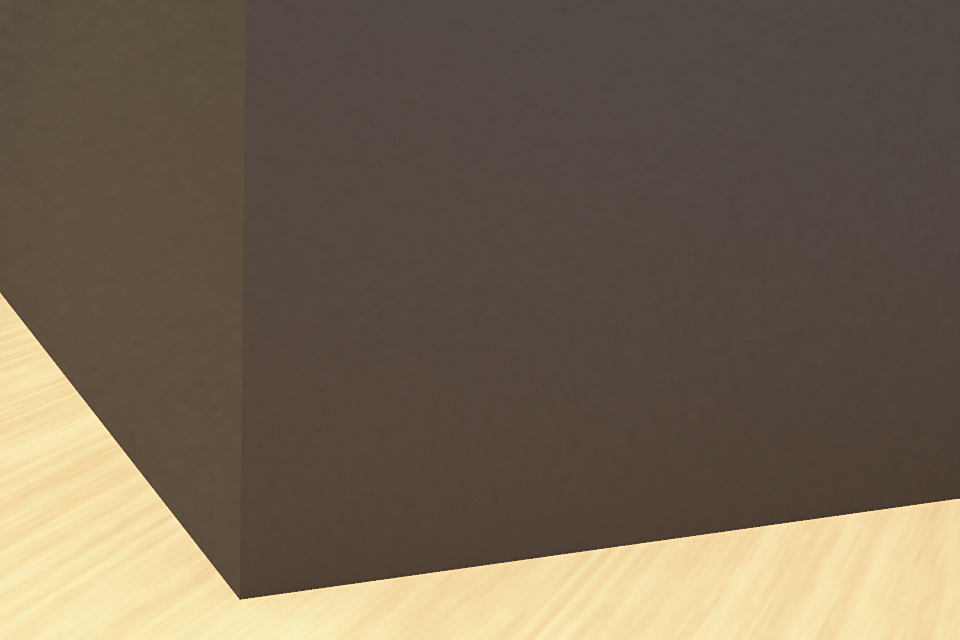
Tell me the distance from the viewpoint to pixel 747,206.
Answer:
approx. 26.4 centimetres
What's the distance between pixel 747,206 and pixel 734,321?
Answer:
approx. 1.9 centimetres
Depth to pixel 564,19, please.
Answer:
approx. 24.3 centimetres
Estimate depth: pixel 671,465.
Answer:
approx. 27.0 centimetres
Please tell me the depth of pixel 455,126 as seen from the camera.
Answer:
approx. 23.9 centimetres
Pixel 865,392 is how far from the camera?
Answer:
approx. 28.4 centimetres
Tell me if pixel 359,11 is nearer to the camera than 10 centimetres.
Answer:
no
